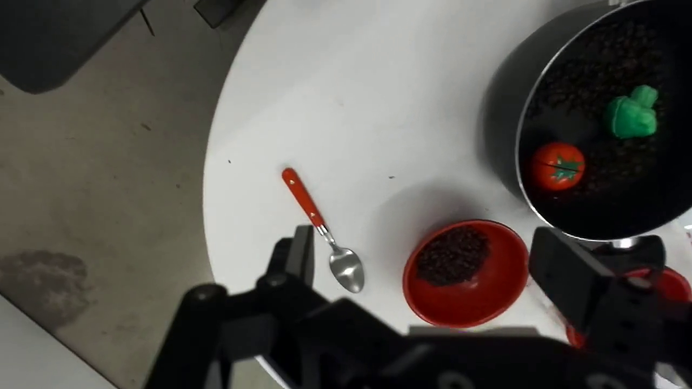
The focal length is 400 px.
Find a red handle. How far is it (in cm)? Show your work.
Location: (292, 180)
Endpoints: (285, 169), (321, 225)
Apparent span = √((321 - 285)² + (225 - 169)²) = 67 px
True span ≈ 8.7 cm
Depth = focal length · true span / apparent span = 400 · 8.7 / 67 = 51.9 cm
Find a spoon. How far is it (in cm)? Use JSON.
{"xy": [344, 261], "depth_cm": 53.0}
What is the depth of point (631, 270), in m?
0.445
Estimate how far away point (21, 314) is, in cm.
133.6
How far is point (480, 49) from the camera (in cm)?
44.3
